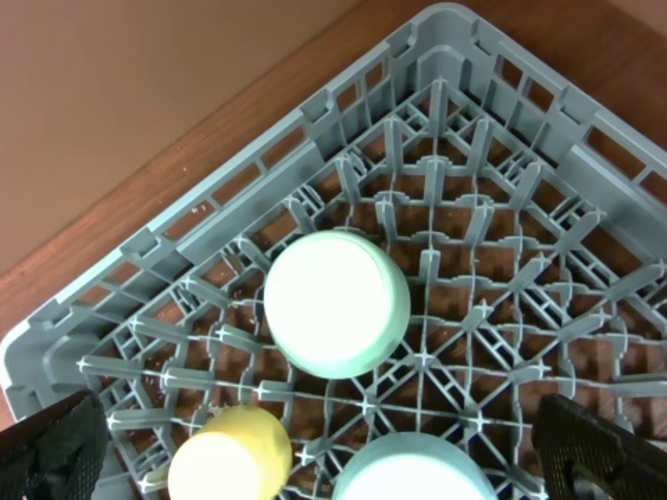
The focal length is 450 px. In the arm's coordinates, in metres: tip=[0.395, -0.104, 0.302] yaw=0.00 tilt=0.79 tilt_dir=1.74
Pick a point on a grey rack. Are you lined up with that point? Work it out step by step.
Grey rack: at (445, 161)
Where the gripper would land if it went straight down: (383, 414)
Offset right in the picture ~ 0.067 m
Offset up in the picture ~ 0.218 m
Picture right, in the arm's axes = (cos(yaw), sin(yaw)) = (cos(0.00), sin(0.00)) = (1.000, 0.000)
Picture up, in the arm's axes = (-sin(yaw), cos(yaw)) = (0.000, 1.000)
Move = offset right * picture right + offset up * picture up = 0.067 * (1.000, 0.000) + 0.218 * (0.000, 1.000) = (0.067, 0.218) m
Goal = tip + move = (0.395, -0.104) + (0.067, 0.218) = (0.462, 0.114) m
Length of the move = sqrt(0.067**2 + 0.218**2) = 0.228 m
Lined up (within 0.02 m)? 0.228 >= 0.02, so no
